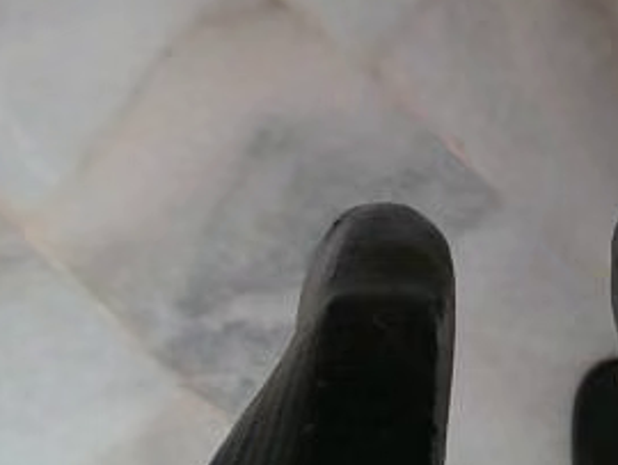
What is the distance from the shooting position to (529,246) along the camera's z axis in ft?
2.074

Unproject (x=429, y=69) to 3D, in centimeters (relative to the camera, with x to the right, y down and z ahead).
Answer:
(8.4, -11.5, 65.1)

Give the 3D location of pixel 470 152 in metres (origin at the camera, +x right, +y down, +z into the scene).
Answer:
(0.112, -0.056, 0.643)

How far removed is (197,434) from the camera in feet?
2.230

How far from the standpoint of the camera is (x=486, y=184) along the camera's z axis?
640mm

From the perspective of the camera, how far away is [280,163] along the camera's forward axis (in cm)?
67.1

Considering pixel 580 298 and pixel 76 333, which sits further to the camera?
pixel 76 333

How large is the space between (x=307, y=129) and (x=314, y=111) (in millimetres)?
14

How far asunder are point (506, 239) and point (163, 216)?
0.800 feet

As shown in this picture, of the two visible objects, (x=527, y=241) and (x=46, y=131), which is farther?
(x=46, y=131)

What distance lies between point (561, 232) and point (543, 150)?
59mm

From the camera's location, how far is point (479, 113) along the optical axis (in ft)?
2.108

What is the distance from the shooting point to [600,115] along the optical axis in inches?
24.60

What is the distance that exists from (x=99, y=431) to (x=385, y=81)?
31.9 centimetres

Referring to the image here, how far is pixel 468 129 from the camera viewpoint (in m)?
0.644

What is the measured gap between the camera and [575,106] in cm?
62.9

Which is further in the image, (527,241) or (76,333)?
(76,333)

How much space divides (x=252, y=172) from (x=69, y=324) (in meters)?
0.169

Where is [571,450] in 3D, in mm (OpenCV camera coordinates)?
(178, 149, 621)

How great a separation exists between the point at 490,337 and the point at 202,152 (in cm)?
24.2

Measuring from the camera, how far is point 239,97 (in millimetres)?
679
